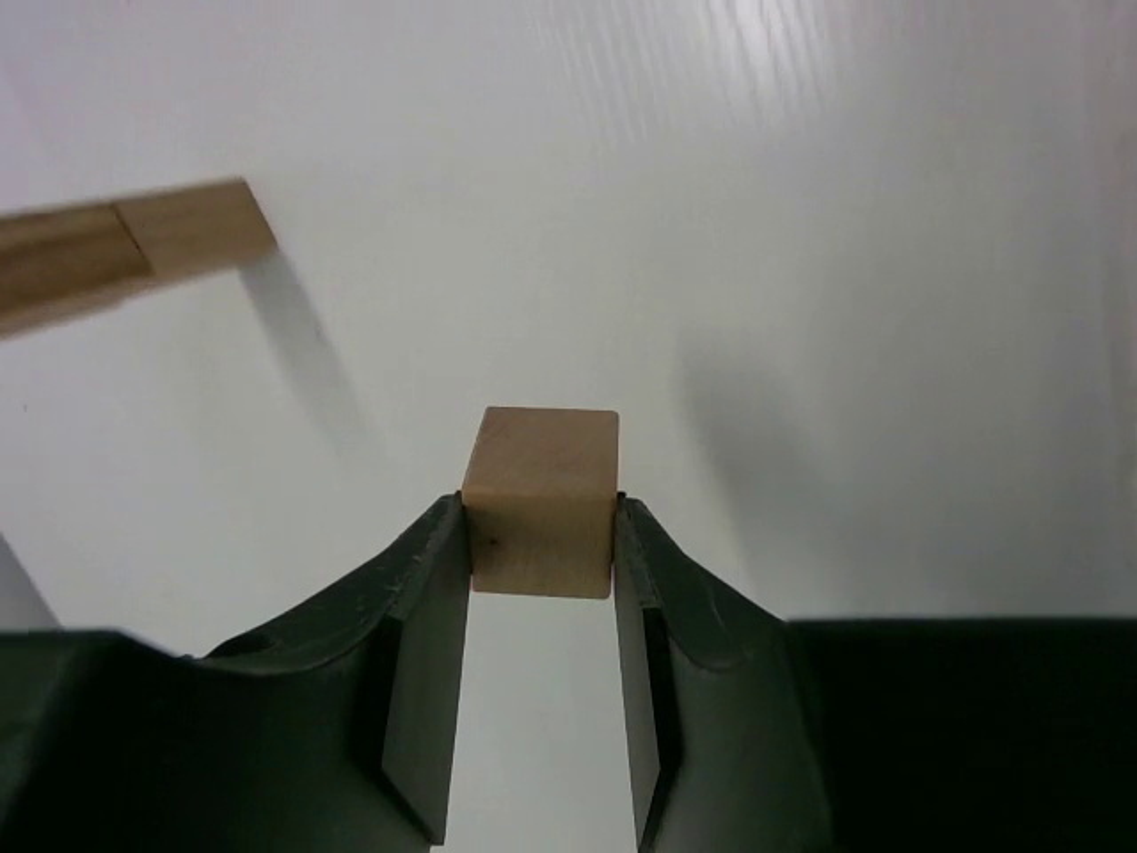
Question: How broad is the wood block seen at (539, 489)? (in millimetres) Roughly is fine.
Answer: Roughly 30mm

